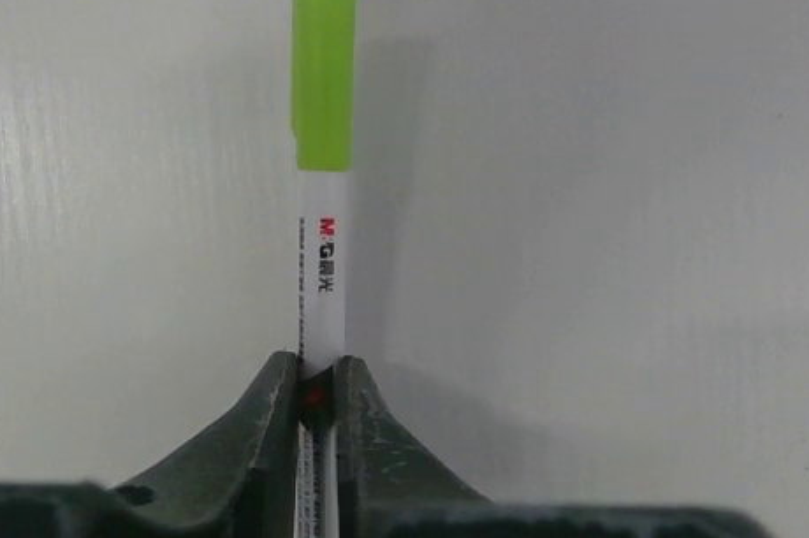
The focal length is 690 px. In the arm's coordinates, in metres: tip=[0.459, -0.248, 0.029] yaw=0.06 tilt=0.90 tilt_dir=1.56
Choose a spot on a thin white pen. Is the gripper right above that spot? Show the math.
Thin white pen: pixel (324, 250)
Spot straight below the gripper: (357, 376)
Gap right in the image ≈ -0.007 m
Gap up in the image ≈ 0.026 m
Image right, in the arm's axes = (cos(yaw), sin(yaw)) = (cos(0.06), sin(0.06)) = (0.998, 0.060)
Image up, in the arm's axes = (-sin(yaw), cos(yaw)) = (-0.060, 0.998)
Move = gap right * image right + gap up * image up = -0.007 * (0.998, 0.060) + 0.026 * (-0.060, 0.998) = (-0.009, 0.026) m
Target = tip + move = (0.459, -0.248) + (-0.009, 0.026) = (0.450, -0.222) m
Distance to move = sqrt((-0.009)^2 + 0.026^2) = 0.028 m
Lined up (within 0.02 m)? 0.028 >= 0.02, so no
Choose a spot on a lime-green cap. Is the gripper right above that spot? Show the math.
Lime-green cap: pixel (326, 55)
Spot straight below the gripper: (357, 376)
Gap right in the image ≈ -0.007 m
Gap up in the image ≈ 0.066 m
Image right, in the arm's axes = (cos(yaw), sin(yaw)) = (cos(0.06), sin(0.06)) = (0.998, 0.060)
Image up, in the arm's axes = (-sin(yaw), cos(yaw)) = (-0.060, 0.998)
Move = gap right * image right + gap up * image up = -0.007 * (0.998, 0.060) + 0.066 * (-0.060, 0.998) = (-0.011, 0.065) m
Target = tip + move = (0.459, -0.248) + (-0.011, 0.065) = (0.448, -0.183) m
Distance to move = sqrt((-0.011)^2 + 0.065^2) = 0.066 m
Lined up (within 0.02 m)? 0.066 >= 0.02, so no
